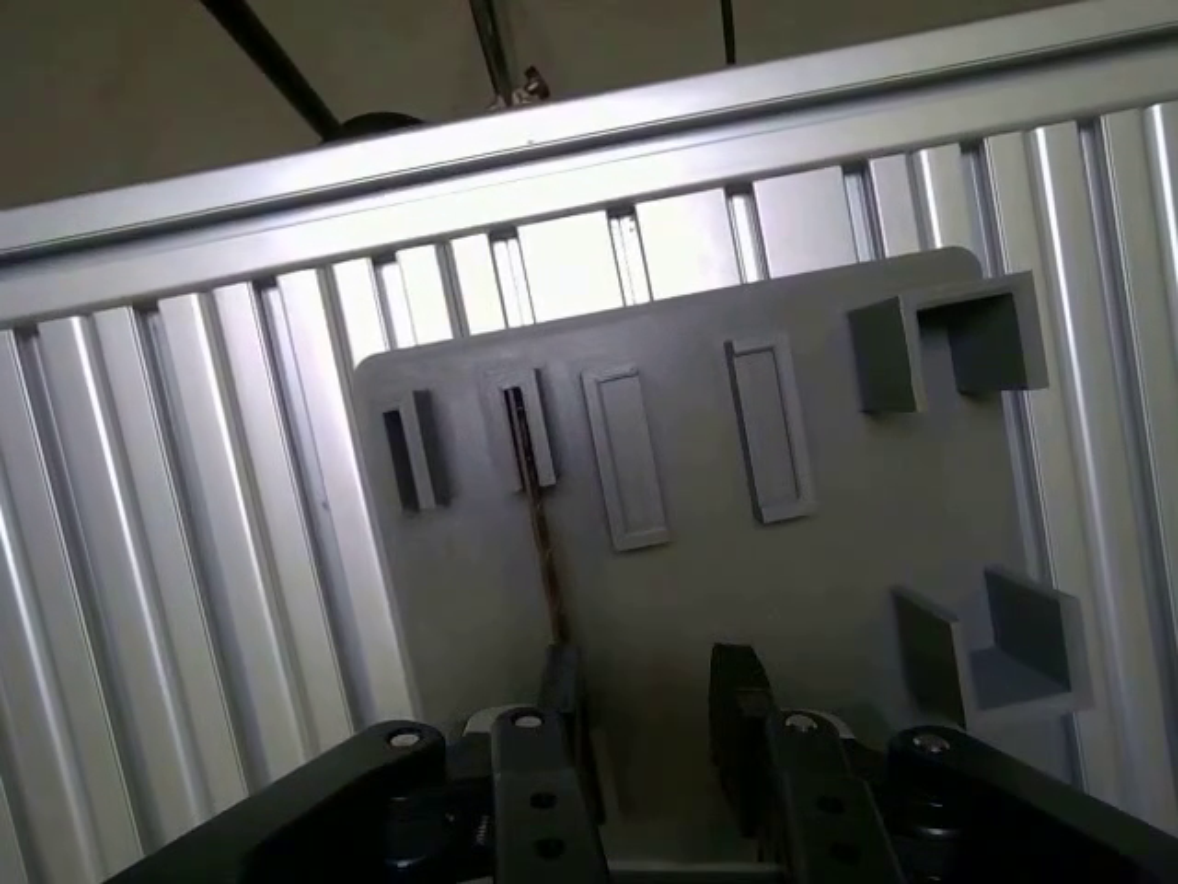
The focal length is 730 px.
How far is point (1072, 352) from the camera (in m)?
0.243
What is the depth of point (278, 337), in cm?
24.0
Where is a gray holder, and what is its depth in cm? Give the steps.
Position in the image: (1024, 676)
Edge pixels: (900, 658), (1081, 634)
Size in pixels = √((1081 − 900)² + (658 − 634)²) = 183 px
True size ≈ 5.2 cm
Depth = focal length × true size / size in pixels = 730 × 5.2 / 183 = 20.7 cm
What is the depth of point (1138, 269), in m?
0.242
